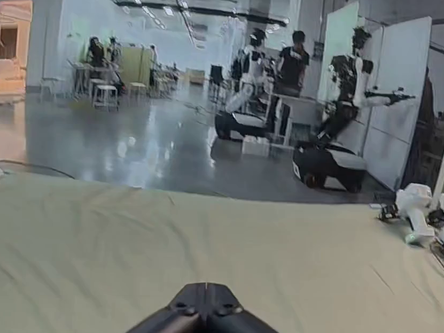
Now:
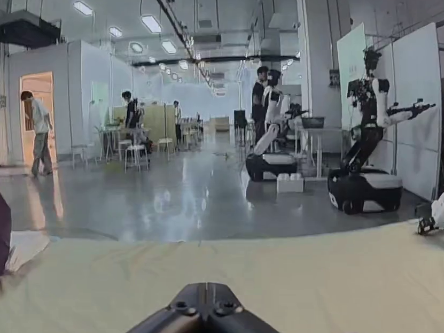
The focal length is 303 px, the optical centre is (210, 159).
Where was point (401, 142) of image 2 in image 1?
[373, 126]
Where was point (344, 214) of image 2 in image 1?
[305, 186]
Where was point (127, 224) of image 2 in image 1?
[88, 164]
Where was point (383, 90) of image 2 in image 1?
[366, 71]
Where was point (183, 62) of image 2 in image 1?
[168, 8]
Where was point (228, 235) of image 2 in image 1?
[187, 189]
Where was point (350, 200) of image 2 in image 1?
[313, 173]
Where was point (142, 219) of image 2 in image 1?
[103, 161]
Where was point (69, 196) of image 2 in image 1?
[33, 130]
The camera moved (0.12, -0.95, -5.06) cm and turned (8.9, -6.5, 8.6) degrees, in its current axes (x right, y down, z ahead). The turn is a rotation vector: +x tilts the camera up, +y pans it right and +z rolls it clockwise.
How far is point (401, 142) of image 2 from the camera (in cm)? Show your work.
Match in image 1: (373, 126)
Lens distortion: too large to triangulate
Depth by eye ≈ 307.4 cm
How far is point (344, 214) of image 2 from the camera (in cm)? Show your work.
Match in image 1: (305, 186)
Lens distortion: too large to triangulate
Depth by eye ≈ 261.4 cm
